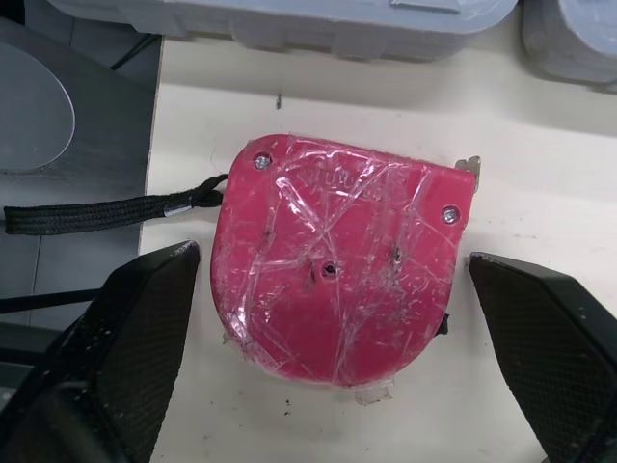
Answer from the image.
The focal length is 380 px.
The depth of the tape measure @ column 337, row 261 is 9 centimeters.
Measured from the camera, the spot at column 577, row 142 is 11 centimeters away.
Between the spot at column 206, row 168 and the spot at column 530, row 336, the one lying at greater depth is the spot at column 206, row 168.
